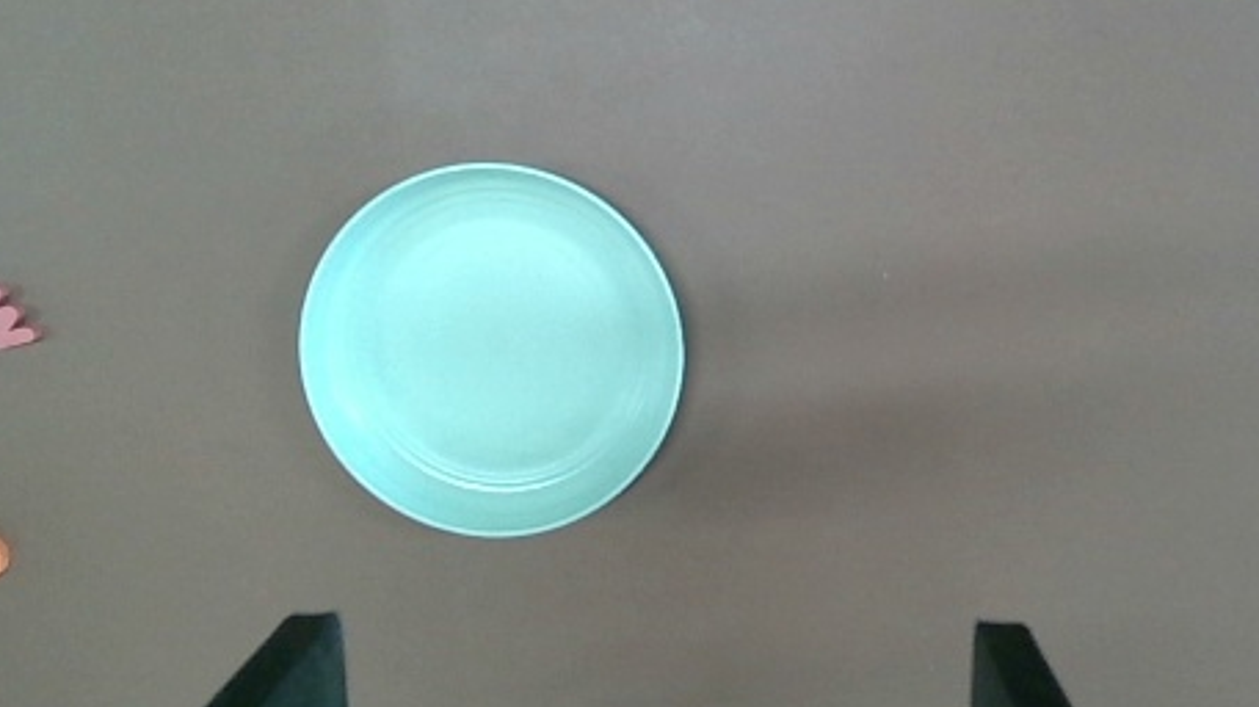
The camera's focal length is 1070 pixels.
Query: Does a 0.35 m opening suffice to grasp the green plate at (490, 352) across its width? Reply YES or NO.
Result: YES
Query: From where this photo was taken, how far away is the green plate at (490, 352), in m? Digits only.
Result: 0.574
